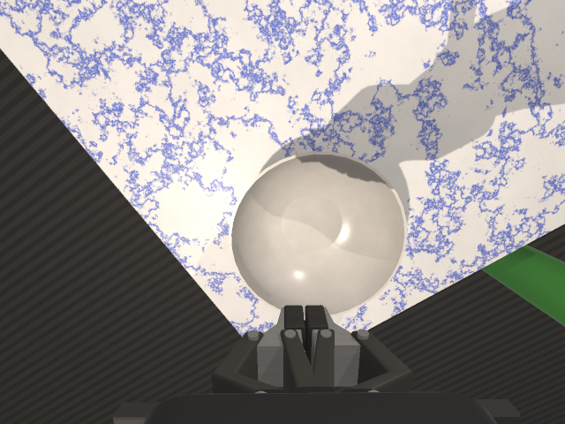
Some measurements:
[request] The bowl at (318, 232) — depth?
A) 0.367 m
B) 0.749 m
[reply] A
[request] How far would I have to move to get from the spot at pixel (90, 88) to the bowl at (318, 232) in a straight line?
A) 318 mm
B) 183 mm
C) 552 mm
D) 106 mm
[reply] A
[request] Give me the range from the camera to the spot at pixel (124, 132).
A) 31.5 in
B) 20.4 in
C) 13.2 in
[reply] C
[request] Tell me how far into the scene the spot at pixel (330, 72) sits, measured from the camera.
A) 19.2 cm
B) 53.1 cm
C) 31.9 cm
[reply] C
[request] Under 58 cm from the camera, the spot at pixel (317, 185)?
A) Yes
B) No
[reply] A
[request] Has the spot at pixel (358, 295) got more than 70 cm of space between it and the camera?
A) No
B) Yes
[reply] A
